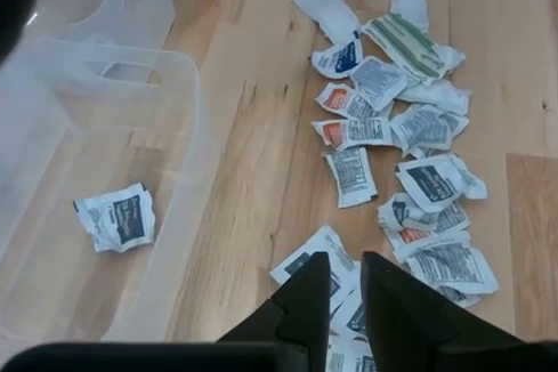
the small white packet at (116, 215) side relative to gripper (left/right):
left
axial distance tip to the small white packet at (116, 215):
0.155 m
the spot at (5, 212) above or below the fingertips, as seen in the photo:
above
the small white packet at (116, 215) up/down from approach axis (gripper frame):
down by 0.043 m
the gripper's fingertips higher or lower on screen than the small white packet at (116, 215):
lower
